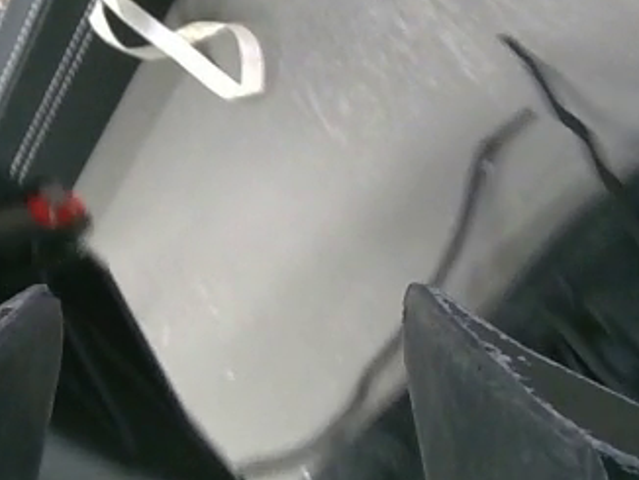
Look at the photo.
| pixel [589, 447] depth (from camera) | 7.9 cm |
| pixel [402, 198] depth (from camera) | 33.7 cm |
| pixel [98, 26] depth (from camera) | 37.5 cm |
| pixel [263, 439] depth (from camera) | 39.9 cm |
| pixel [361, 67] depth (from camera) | 34.4 cm |
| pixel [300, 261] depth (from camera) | 37.3 cm |
